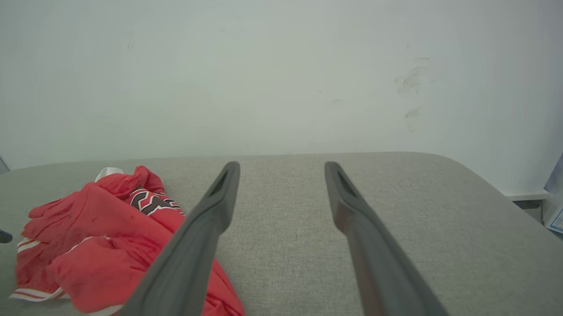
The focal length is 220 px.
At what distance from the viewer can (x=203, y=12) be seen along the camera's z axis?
1.709 feet

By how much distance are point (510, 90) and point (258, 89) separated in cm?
69.6

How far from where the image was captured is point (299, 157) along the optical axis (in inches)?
17.92

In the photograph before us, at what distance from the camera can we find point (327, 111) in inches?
24.17

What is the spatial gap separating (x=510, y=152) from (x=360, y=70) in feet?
1.844

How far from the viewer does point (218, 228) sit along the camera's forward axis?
0.081 metres

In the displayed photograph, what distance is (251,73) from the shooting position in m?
0.579

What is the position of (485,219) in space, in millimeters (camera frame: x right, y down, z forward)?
(269, 84, 268)

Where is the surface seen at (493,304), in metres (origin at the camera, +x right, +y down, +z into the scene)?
(0.191, 0.134, 0.177)

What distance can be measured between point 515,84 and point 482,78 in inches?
4.04

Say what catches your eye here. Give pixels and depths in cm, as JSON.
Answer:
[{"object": "garment", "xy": [101, 237], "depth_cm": 22.1}, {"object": "white wall", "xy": [281, 66], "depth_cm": 56.6}]

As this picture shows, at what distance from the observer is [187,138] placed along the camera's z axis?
0.678 meters

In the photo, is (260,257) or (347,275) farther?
(260,257)

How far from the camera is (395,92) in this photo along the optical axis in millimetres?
579

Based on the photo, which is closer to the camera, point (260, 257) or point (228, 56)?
point (260, 257)

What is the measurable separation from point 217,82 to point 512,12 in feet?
2.499

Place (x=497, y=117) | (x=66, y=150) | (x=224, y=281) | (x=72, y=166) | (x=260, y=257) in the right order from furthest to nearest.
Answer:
(x=66, y=150) → (x=497, y=117) → (x=72, y=166) → (x=260, y=257) → (x=224, y=281)

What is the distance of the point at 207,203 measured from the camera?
0.083m
